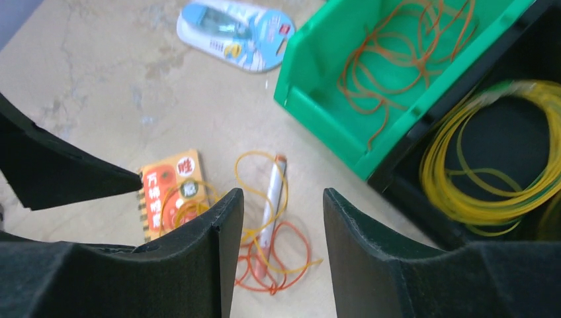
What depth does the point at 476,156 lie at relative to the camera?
0.252 metres

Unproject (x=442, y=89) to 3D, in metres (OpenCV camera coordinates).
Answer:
(0.109, -0.052, 0.199)

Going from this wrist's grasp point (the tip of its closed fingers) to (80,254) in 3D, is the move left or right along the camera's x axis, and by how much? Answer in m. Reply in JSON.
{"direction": "left", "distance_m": 0.024}

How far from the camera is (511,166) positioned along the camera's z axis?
24.4cm

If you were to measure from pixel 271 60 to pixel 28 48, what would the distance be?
1.369 feet

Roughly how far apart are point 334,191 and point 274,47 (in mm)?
246

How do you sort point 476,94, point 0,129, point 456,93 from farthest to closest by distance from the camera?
1. point 476,94
2. point 456,93
3. point 0,129

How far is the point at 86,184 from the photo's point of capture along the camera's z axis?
0.211 meters

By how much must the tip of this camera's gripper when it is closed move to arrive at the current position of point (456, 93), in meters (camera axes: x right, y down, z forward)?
(0.119, -0.063, 0.046)

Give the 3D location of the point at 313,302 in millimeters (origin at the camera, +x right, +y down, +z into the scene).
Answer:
(26, 129, 267)

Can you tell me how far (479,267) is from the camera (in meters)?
0.034

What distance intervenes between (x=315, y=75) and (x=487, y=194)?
0.614ft

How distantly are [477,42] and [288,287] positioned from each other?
0.256 m

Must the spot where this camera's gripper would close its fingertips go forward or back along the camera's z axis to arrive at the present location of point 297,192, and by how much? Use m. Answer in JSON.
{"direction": "forward", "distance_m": 0.142}

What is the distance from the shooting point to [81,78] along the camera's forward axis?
406 millimetres

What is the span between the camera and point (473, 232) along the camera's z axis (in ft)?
0.778

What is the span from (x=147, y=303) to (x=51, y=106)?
0.489 m

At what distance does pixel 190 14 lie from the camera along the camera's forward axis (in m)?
0.352

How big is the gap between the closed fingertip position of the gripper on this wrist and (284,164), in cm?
15.1

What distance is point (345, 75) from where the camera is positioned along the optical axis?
0.298m

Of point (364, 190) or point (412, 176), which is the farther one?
point (364, 190)

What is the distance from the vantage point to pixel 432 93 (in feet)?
0.657

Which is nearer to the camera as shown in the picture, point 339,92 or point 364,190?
point 364,190

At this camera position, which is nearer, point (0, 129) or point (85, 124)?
point (0, 129)

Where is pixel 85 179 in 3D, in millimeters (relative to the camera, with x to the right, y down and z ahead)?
(-146, 11, 207)

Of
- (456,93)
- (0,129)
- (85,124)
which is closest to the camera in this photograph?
(0,129)

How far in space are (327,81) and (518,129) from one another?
6.97 inches
